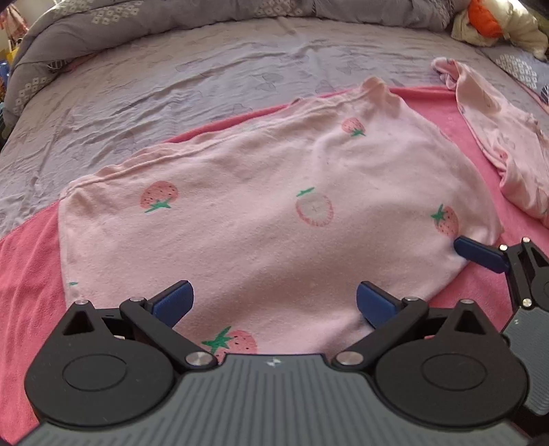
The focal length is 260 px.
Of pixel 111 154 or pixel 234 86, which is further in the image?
pixel 234 86

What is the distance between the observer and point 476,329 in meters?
0.068

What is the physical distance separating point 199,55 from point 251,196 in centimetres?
38.7

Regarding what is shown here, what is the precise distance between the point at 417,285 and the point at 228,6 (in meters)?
0.729

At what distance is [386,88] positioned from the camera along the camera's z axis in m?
0.270

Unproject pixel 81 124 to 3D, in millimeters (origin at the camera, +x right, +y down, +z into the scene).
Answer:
(-317, -161, 305)

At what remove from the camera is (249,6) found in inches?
19.58

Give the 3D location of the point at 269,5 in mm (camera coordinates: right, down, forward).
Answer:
(-17, -588, 506)

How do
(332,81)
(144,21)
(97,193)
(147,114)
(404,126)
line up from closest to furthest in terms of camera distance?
(97,193), (404,126), (147,114), (332,81), (144,21)

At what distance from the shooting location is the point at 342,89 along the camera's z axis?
13.10 inches

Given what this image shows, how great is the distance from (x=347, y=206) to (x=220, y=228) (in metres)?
0.098

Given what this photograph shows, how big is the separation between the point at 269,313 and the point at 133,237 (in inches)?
4.60

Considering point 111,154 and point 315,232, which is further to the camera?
point 111,154

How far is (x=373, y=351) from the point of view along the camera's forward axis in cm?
6.6

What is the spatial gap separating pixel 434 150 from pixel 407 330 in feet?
0.733

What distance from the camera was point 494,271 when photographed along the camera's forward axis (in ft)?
0.465

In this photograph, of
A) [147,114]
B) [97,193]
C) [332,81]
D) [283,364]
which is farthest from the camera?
[332,81]

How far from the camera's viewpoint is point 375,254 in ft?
0.582

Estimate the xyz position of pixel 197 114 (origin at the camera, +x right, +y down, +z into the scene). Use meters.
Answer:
(-0.100, -0.138, 0.294)

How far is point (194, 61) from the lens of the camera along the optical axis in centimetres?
38.9

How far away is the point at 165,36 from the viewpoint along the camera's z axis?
488mm

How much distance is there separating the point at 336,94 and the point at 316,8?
0.498 meters

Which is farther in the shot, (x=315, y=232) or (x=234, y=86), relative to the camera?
(x=234, y=86)
